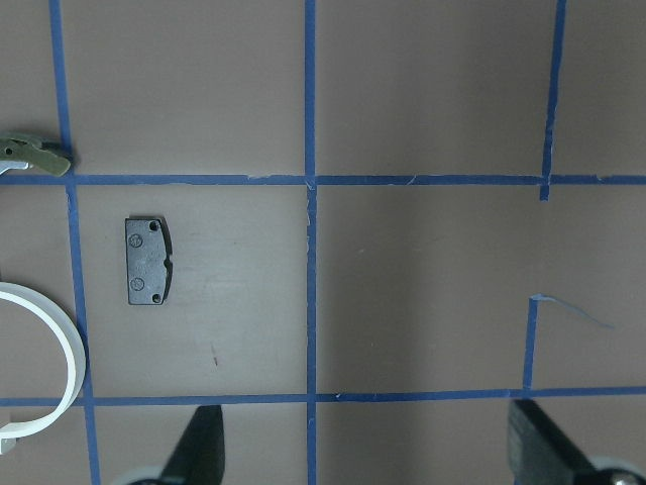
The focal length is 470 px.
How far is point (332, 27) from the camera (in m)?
0.451
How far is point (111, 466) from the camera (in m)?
0.522
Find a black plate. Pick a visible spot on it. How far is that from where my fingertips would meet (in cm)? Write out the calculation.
Where the fingertips would meet: at (362, 412), depth ≈ 16.0 cm
Black plate: at (148, 259), depth ≈ 47.4 cm
Forward = object depth - fingertip depth = 47.4 - 16.0 = 31.4 cm
Right of the fingertips ≈ -19.1 cm
Down from the fingertips ≈ -4.2 cm
Total distance = √(forward² + right² + down²) = √(31.4² + (-19.1)² + (-4.2)²) = 37.0 cm
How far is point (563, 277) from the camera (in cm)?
50.3
